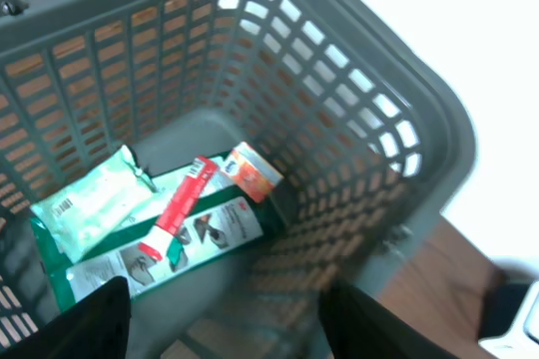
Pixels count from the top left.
If this photo were mirrored left-to-right, would the green packet seen at (230, 222) appear on the left or right of the printed barcode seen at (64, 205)? left
If a robot misplaced the green packet seen at (230, 222) onto the printed barcode's location, which direction in the image fixes it, right or left? right
